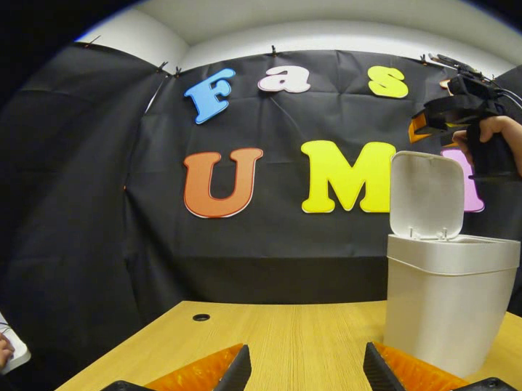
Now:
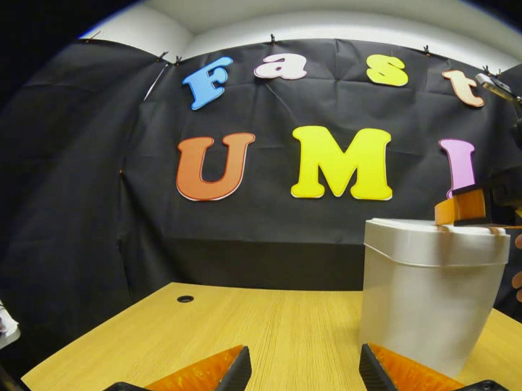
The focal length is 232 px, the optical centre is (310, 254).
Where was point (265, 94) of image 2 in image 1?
[271, 107]
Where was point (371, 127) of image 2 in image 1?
[377, 141]
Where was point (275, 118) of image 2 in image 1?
[282, 133]
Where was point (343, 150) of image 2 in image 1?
[351, 164]
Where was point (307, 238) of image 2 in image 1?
[320, 252]
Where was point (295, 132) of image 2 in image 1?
[303, 147]
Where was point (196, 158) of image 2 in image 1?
[204, 173]
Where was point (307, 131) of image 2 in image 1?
[315, 146]
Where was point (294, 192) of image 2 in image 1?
[304, 207]
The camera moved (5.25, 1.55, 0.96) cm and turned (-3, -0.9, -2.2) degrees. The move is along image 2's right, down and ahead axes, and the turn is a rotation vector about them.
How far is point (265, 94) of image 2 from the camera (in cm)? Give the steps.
Same point in image 1: (271, 107)
Lens distortion: too large to triangulate
Estimated depth ≈ 64.3 cm
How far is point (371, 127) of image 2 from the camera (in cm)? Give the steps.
Same point in image 1: (377, 141)
Lens distortion: too large to triangulate
Estimated depth ≈ 67.8 cm
